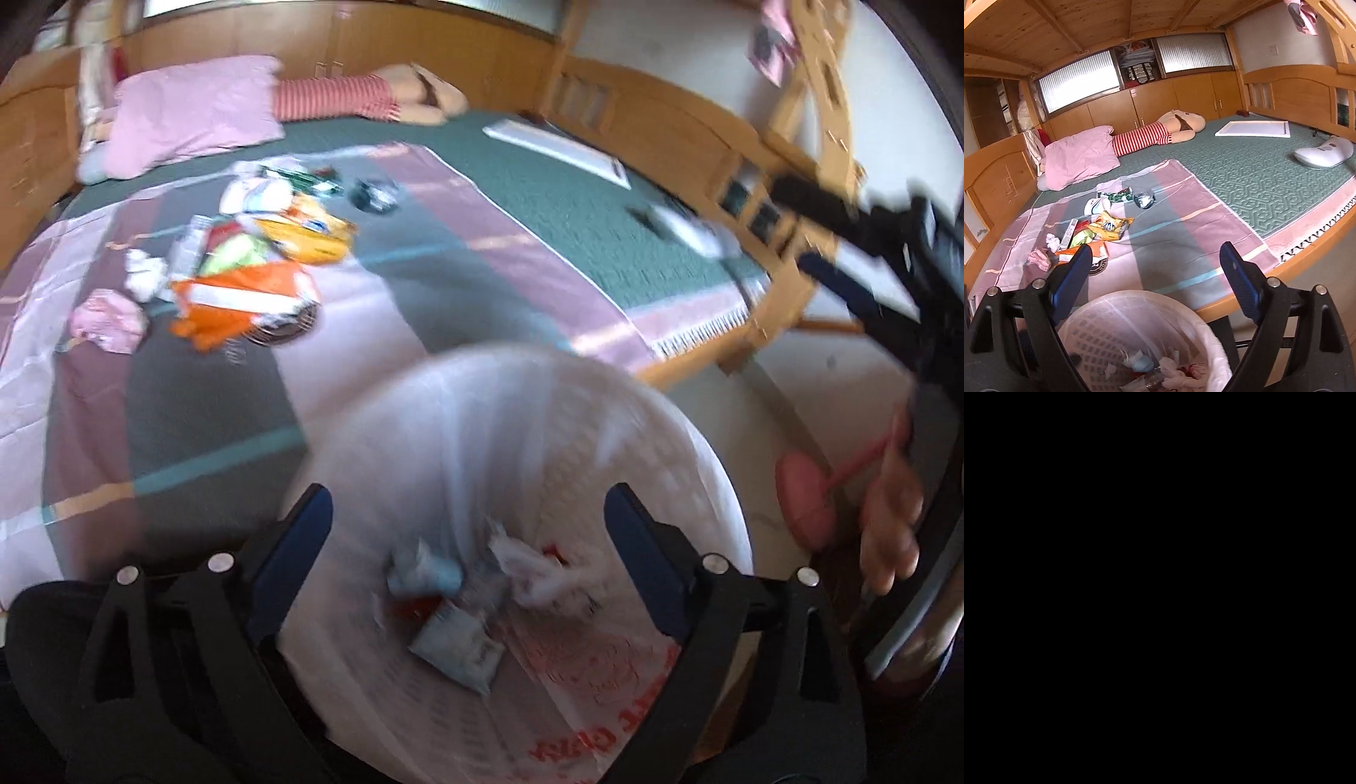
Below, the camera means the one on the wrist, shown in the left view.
Can you estimate how far the orange wrapper at [241, 301] is from the spot at pixel [452, 435]? Tell me briefly.
I get 22.5 centimeters.

Let me check the distance from the plastic liner at [633, 435] to the spot at pixel [773, 317]. Tell me briefly.
It comes to 70.4 centimeters.

Is it the case that the spot at pixel [452, 435] is closer to the camera than the spot at pixel [773, 317]?
yes

How far away does the plastic liner at [633, 435] sit from the point where this was shot? Tell me briefly.
The depth is 25.7 centimeters.

Does the camera see the orange wrapper at [241, 301] from a shorter distance than the spot at pixel [538, 276]?
yes

The spot at pixel [263, 117] and the spot at pixel [342, 639]: which of them is farther from the lens? Tell me briefly.
That's the spot at pixel [263, 117].

How far from the camera would you say the spot at pixel [442, 256] is? Tell me briefly.
Roughly 44.9 centimeters from the viewpoint.

